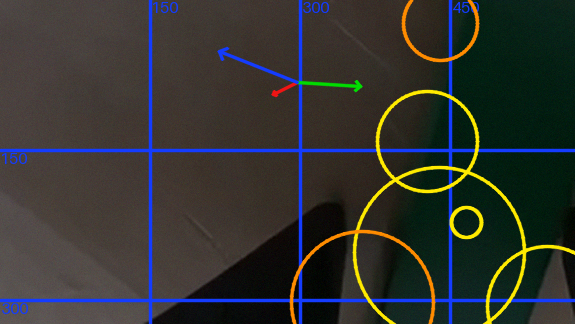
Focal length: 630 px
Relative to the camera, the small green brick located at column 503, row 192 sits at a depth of 93 mm.
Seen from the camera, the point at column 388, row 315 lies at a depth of 102 mm.
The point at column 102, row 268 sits 111 mm from the camera.
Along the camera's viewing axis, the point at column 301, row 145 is 100 mm out.
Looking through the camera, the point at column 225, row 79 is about 98 mm away.
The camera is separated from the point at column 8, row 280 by 114 mm.
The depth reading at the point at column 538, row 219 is 94 mm.
